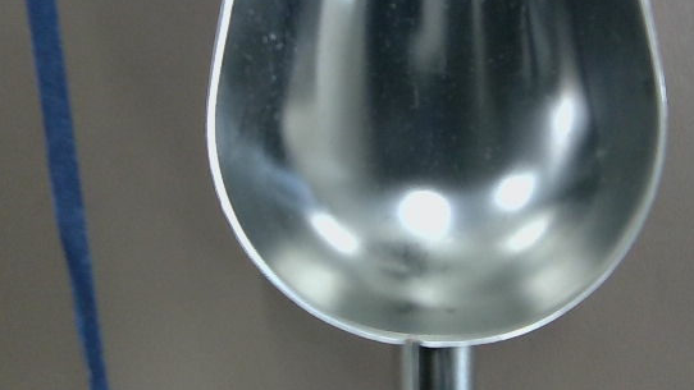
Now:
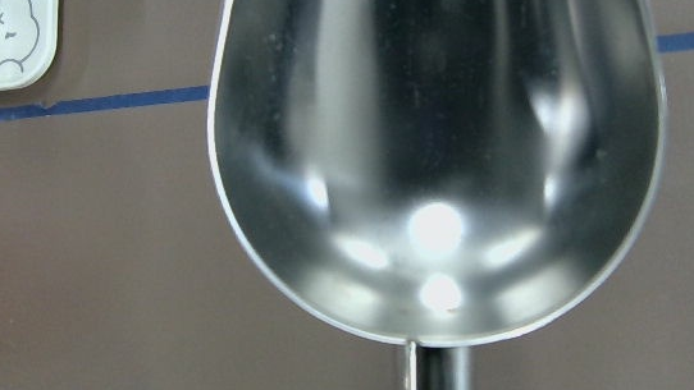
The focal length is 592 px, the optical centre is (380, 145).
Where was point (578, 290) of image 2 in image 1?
moved
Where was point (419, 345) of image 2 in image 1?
moved
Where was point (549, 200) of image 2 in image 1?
moved
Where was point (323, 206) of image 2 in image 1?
moved
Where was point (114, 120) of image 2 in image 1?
out of view
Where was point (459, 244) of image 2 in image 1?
moved
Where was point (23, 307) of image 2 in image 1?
out of view
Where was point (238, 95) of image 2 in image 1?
moved
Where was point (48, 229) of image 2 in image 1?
out of view
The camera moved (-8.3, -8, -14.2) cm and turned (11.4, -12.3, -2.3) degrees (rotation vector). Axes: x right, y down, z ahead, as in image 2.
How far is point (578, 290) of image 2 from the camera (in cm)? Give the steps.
In image 1: it moved, so can't triangulate
Depth by eye ~ 13.8 cm
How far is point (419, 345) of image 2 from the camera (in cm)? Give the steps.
In image 1: it moved, so can't triangulate
Depth by eye ~ 12.6 cm
